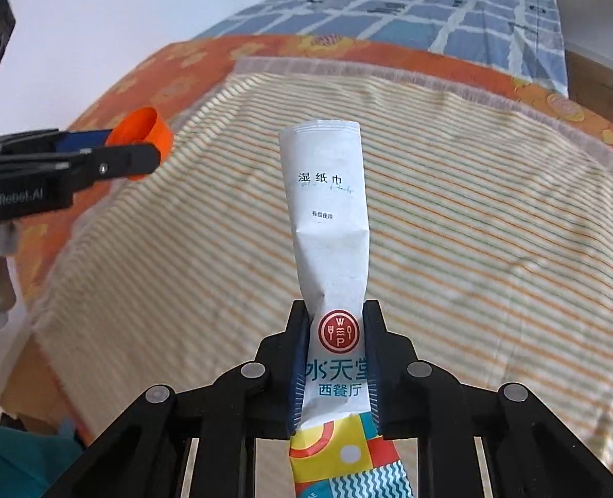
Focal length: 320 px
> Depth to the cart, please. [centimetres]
No cart in view, so I can't say.
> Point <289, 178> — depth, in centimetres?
Approximately 13.1 centimetres
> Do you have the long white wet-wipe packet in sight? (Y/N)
Y
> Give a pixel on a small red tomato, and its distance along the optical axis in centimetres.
This photo doesn't show any small red tomato.
